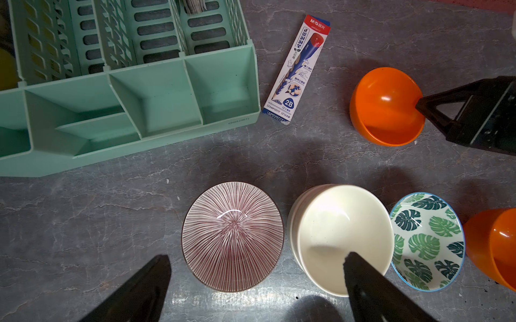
What's the z-distance of the purple-lined bowl @ (233, 237) from the camera, in inches? No need to be exact. Don't use digits.
Ten inches

Tell me the width of the purple-lined bowl @ (233, 237) in the real world. Report lengths in inches. No need to be exact. Don't use digits.
Four inches

